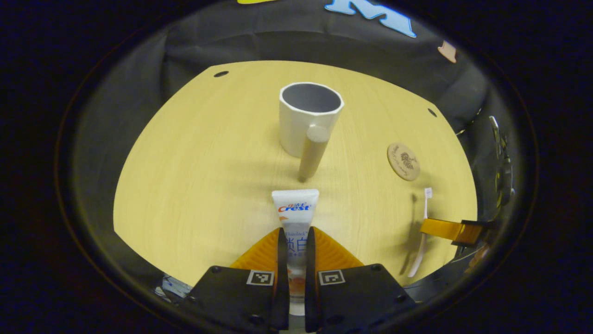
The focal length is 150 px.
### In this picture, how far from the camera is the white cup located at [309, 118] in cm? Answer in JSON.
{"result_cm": 15.9}

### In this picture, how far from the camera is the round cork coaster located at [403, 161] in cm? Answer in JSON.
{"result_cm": 25.0}

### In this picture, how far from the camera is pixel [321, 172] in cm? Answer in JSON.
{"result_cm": 23.4}

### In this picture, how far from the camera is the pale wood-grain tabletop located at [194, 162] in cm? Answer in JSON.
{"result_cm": 23.2}

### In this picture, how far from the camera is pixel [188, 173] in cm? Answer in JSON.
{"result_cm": 22.0}

